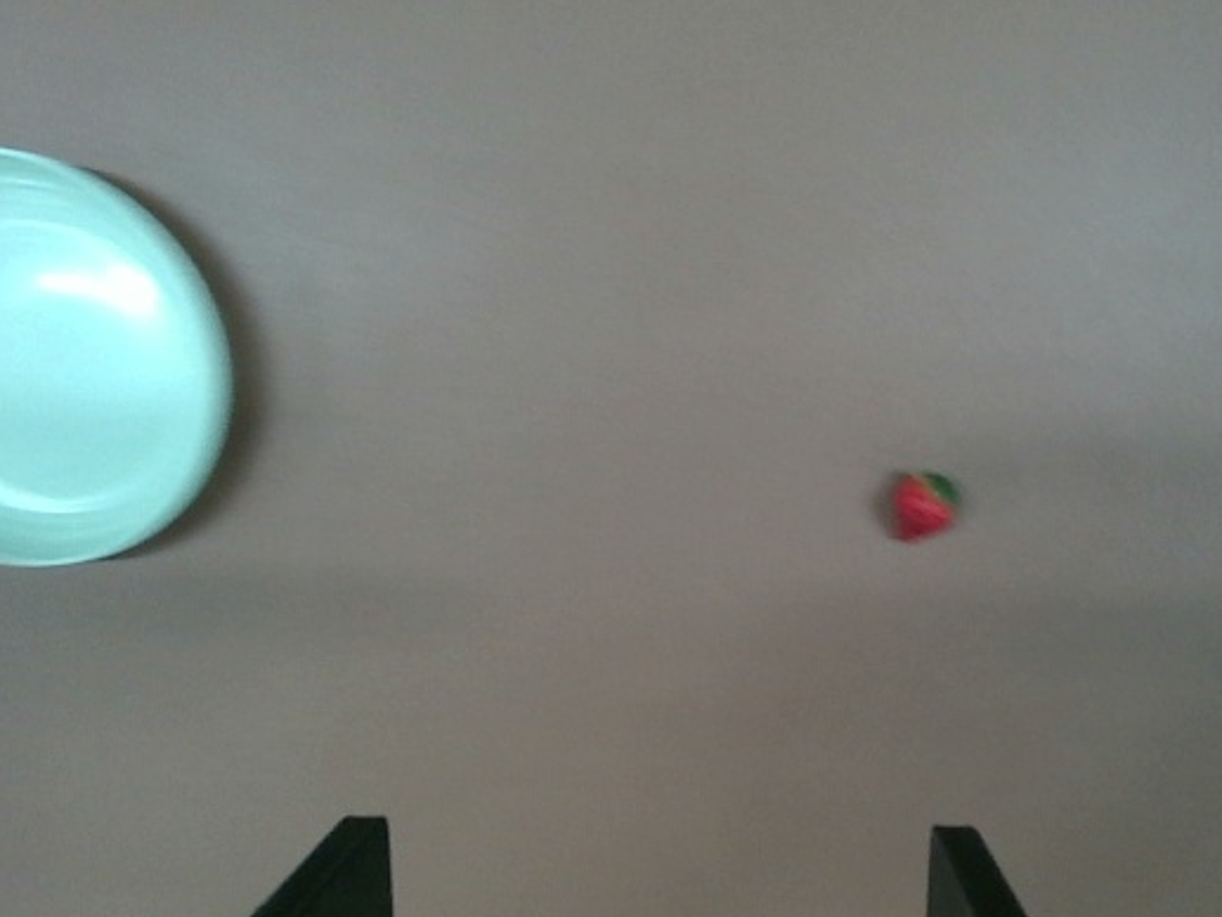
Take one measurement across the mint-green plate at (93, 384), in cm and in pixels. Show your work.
Real span ≈ 18.4 cm
Opposite edges: (93, 176), (93, 558)
Span in the image = 558 - 176 = 382 px
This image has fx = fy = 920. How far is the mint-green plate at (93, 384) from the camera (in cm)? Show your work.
Distance = focal length · real span / span in the image = 920 · 18.4 / 382 = 44.3 cm
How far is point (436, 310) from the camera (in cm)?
45.8
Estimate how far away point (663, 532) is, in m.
0.485
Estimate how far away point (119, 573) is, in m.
0.482
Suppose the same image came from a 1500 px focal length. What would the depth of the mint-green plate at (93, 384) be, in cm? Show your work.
Distance = focal length · real span / span in the image = 1500 · 18.4 / 382 = 72.3 cm
